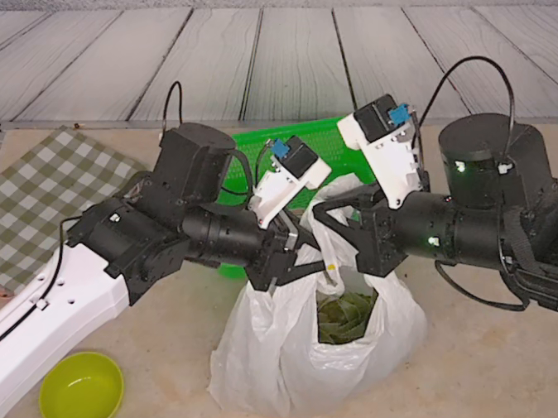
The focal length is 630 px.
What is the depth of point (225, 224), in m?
0.60
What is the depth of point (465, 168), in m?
0.45
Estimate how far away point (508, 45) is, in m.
1.15
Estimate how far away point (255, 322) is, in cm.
67.9
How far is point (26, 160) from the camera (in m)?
1.17
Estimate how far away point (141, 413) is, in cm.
87.5
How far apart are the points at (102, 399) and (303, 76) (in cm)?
66.9
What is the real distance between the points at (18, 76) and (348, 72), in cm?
62.9
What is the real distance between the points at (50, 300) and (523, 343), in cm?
74.4
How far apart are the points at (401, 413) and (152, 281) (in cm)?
50.8
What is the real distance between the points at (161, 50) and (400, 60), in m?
0.45
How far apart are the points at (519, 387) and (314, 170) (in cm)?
53.0
